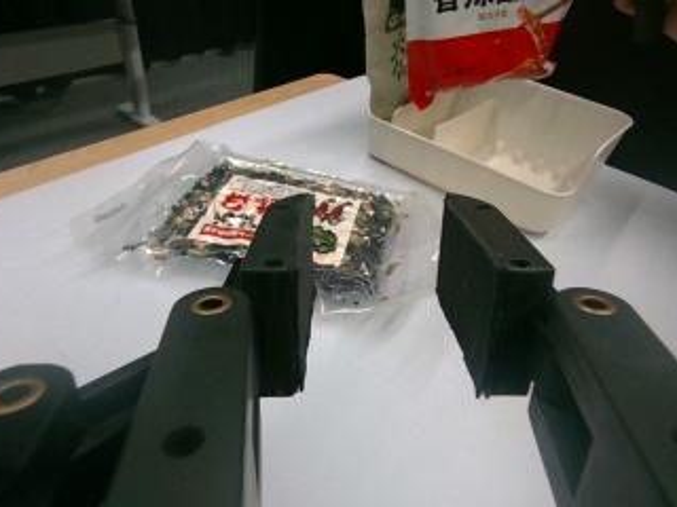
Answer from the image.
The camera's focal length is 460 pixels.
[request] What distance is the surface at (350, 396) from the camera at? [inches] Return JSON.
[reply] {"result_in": 10.9}
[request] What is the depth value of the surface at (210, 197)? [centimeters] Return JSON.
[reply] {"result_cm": 39.1}
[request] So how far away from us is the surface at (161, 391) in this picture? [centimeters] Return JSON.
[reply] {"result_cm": 5.8}
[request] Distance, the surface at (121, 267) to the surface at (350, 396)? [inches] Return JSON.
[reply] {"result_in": 7.6}
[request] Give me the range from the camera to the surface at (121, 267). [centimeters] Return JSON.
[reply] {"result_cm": 33.8}
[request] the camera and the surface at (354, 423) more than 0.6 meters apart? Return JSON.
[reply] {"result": false}
